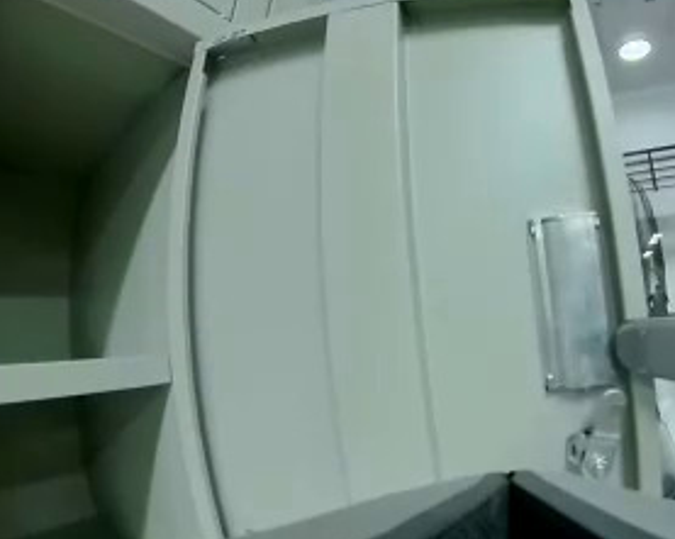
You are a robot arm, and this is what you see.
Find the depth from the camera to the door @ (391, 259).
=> Around 0.179 m
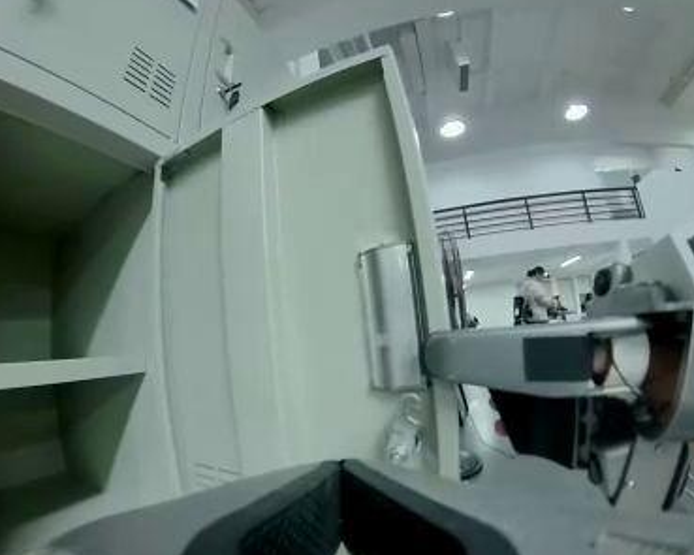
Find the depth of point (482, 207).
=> Around 5.969 m
